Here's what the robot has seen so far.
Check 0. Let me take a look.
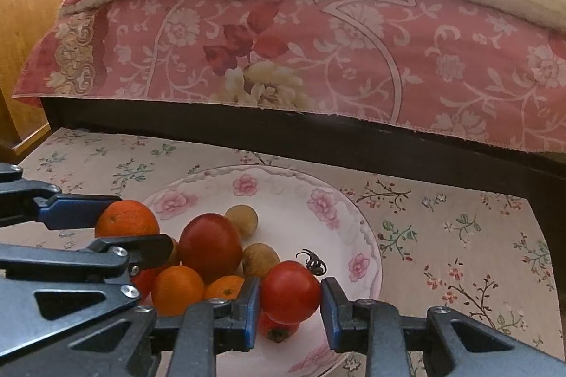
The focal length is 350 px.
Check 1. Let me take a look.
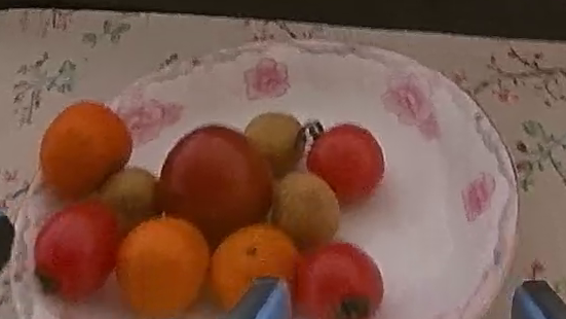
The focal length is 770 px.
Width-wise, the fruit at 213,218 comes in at four centimetres.
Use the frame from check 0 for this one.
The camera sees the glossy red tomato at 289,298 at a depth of thirteen centimetres.
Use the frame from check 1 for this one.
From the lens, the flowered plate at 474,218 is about twenty-seven centimetres away.
